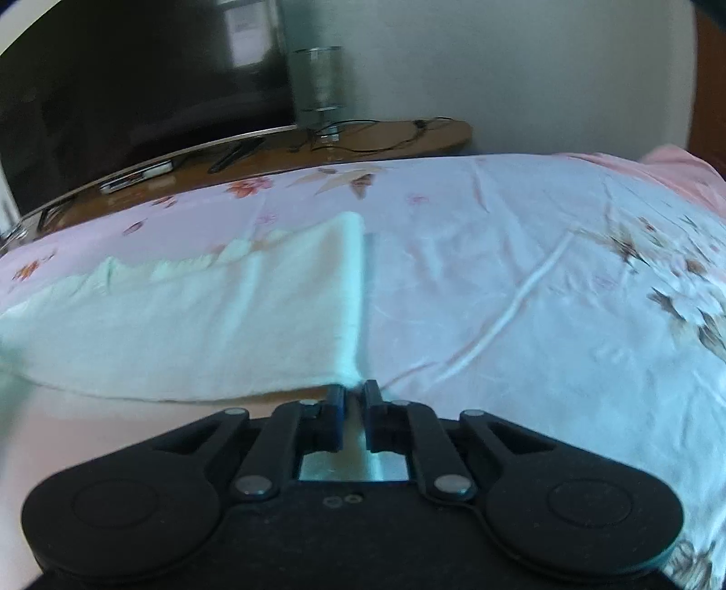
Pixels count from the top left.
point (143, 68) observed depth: 59.3 centimetres
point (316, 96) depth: 82.8 centimetres
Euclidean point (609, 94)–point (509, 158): 106.8 centimetres
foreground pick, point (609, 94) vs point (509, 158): point (509, 158)
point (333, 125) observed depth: 91.2 centimetres
